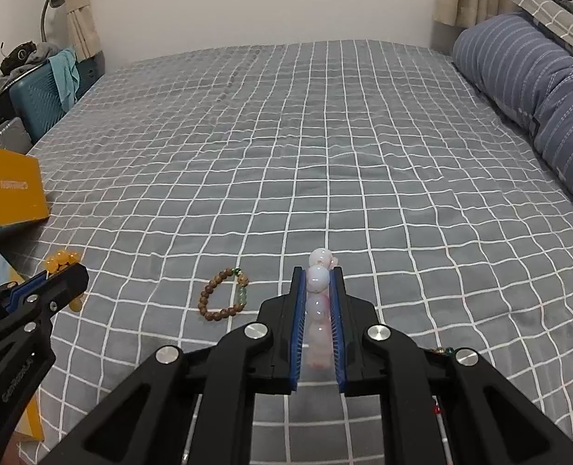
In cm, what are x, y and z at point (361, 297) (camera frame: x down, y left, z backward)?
(6.6, -7.4, -27.5)

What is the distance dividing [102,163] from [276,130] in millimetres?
401

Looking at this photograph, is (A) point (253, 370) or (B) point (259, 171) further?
(B) point (259, 171)

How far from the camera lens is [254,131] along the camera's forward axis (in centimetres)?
55.1

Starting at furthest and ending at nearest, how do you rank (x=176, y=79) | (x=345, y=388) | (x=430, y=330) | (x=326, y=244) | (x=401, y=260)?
(x=176, y=79), (x=326, y=244), (x=401, y=260), (x=430, y=330), (x=345, y=388)

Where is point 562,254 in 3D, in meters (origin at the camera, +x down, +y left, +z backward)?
(0.043, -0.367, -0.249)

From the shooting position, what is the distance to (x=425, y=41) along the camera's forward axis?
827mm

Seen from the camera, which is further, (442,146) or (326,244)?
(442,146)

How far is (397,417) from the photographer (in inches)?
1.81

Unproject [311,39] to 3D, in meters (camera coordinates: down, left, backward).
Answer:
(-0.717, -0.077, -0.886)

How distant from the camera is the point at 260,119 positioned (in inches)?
23.08

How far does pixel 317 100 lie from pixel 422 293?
1.767 ft

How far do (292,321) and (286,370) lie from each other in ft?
0.062

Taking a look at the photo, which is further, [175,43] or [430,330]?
[175,43]

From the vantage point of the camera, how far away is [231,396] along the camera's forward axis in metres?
0.055

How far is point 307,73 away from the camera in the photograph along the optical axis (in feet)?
2.449

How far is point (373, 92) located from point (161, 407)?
77.1 cm

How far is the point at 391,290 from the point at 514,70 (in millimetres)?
625

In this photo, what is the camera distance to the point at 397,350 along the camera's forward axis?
66 millimetres

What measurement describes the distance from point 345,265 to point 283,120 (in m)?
0.391

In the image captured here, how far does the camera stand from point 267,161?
472 mm

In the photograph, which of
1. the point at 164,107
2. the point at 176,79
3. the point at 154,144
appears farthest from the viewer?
the point at 176,79

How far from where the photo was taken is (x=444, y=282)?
273mm
